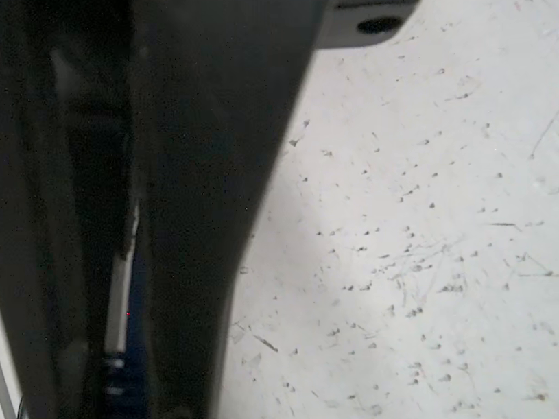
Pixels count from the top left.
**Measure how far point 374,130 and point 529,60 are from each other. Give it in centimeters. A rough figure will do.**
About 5 cm

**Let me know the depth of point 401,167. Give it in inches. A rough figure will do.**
About 8 in

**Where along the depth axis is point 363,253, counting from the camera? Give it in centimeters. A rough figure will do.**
About 20 cm

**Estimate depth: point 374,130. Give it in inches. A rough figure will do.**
About 9 in

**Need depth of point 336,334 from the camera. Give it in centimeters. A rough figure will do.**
About 20 cm

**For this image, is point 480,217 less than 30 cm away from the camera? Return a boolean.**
True

